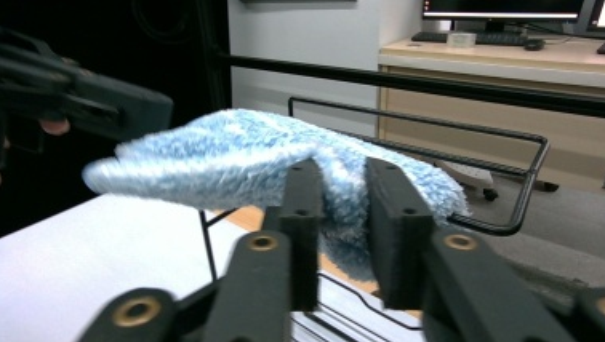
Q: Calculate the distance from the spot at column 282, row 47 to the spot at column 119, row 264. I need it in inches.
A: 53.0in
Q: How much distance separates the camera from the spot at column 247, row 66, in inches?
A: 57.0in
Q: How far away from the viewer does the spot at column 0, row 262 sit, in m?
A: 0.525m
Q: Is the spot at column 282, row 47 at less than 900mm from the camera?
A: no
